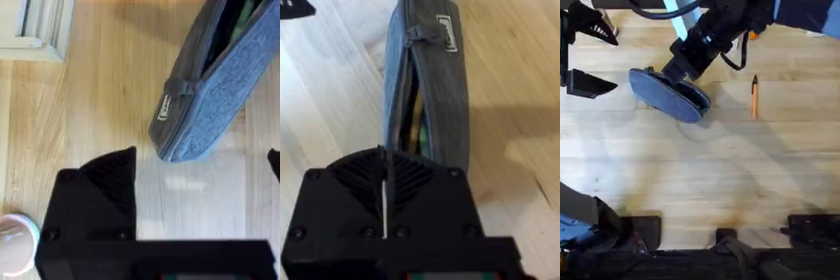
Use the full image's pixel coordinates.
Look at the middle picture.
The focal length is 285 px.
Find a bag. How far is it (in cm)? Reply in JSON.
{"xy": [442, 85], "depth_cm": 25.1}
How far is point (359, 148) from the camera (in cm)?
35.3
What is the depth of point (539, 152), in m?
0.308
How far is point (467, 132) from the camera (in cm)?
26.4
